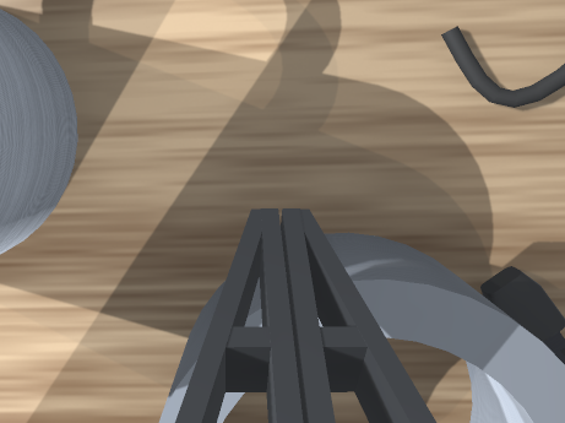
<question>how far ahead of the gripper tips is the plug located at (531, 310) along its axis
I need it in millimeters. Format: JSON</question>
<answer>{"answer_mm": 19}</answer>
<question>How far ahead, along the approach direction, is the spot at pixel (85, 153) from the gripper fingers in millimeters? Format: JSON</question>
<answer>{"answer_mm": 60}</answer>
<question>Which side would I find the plug located at (531, 310) on relative to my fingers, left or right? Format: JSON</question>
<answer>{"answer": "right"}</answer>
<question>Verify: TCP axis passes within 37 mm of the spot at pixel (85, 153). Format: JSON</question>
<answer>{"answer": false}</answer>
